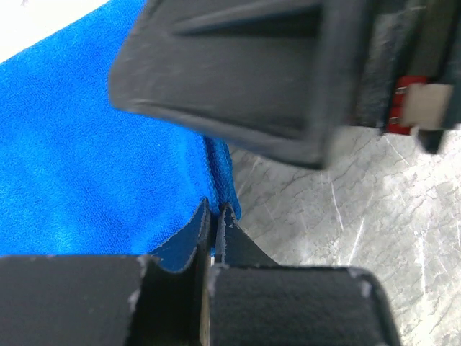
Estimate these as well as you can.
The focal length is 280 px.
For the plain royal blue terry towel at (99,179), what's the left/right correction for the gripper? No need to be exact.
0.07 metres left
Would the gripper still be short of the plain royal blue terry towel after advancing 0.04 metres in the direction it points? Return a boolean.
false
